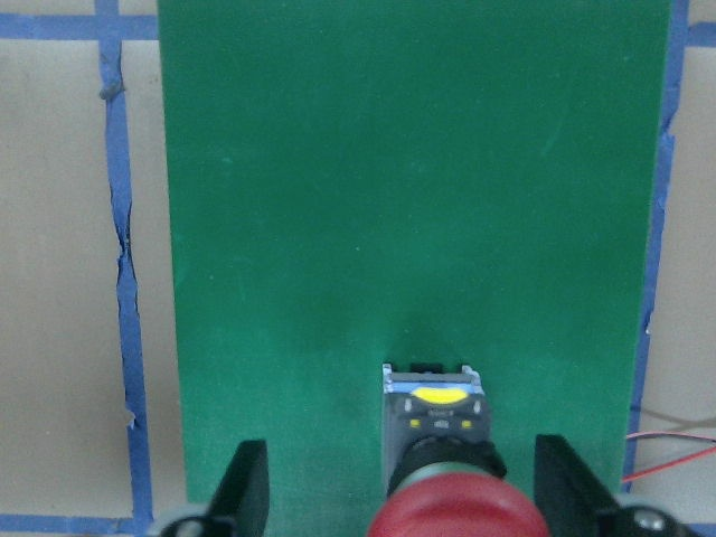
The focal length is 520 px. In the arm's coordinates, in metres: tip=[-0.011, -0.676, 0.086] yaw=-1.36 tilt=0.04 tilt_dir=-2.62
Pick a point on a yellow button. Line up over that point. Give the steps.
Yellow button: at (439, 396)
Where the gripper would land: (398, 455)
Error right in the picture ≈ 0.012 m
Error up in the picture ≈ 0.018 m
Picture right, in the arm's axes = (cos(yaw), sin(yaw)) = (cos(-1.36), sin(-1.36)) = (0.209, -0.978)
Picture up, in the arm's axes = (-sin(yaw), cos(yaw)) = (0.978, 0.209)
Move = error right * picture right + error up * picture up = 0.012 * (0.209, -0.978) + 0.018 * (0.978, 0.209) = (0.020, -0.008) m
Target = tip + move = (-0.011, -0.676) + (0.020, -0.008) = (0.009, -0.684) m
Length of the move = sqrt(0.020^2 + (-0.008)^2) = 0.022 m
Lined up before moving (within 0.02 m)? 0.022 >= 0.02, so no
